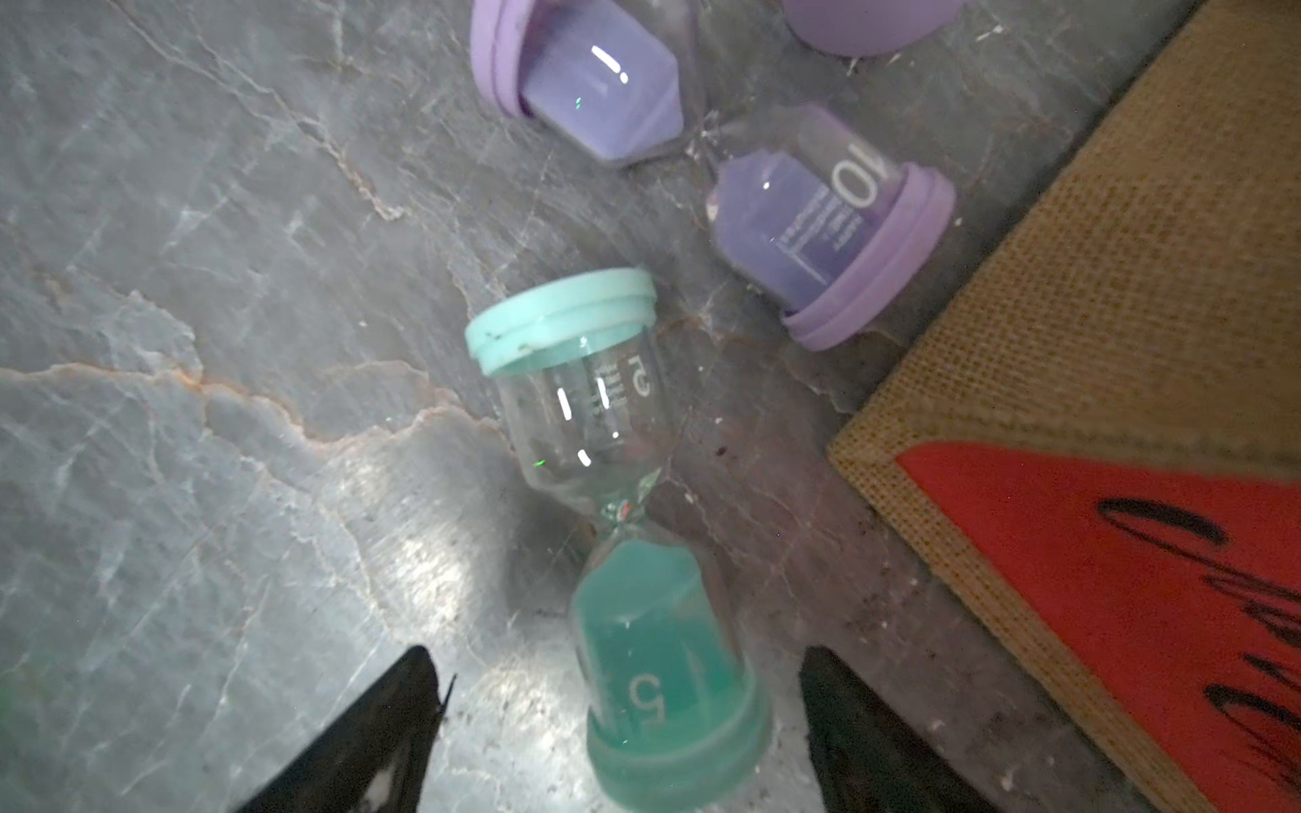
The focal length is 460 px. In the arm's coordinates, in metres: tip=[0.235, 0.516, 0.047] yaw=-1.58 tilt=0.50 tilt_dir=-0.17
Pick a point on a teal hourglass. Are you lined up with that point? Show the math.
Teal hourglass: pixel (656, 662)
Where the gripper would land: (632, 666)
Gap right in the picture: about 0.004 m
Gap up in the picture: about 0.001 m
Picture right, in the arm's axes = (cos(yaw), sin(yaw)) = (cos(-1.58), sin(-1.58)) = (-0.009, -1.000)
Picture up, in the arm's axes = (-sin(yaw), cos(yaw)) = (1.000, -0.009)
Move = gap right * picture right + gap up * picture up = 0.004 * (-0.009, -1.000) + 0.001 * (1.000, -0.009) = (0.001, -0.004) m
Target = tip + move = (0.235, 0.516) + (0.001, -0.004) = (0.236, 0.512) m
Length of the move = sqrt(0.001^2 + (-0.004)^2) = 0.004 m
Lined up (within 0.02 m)? 0.004 < 0.02, so yes
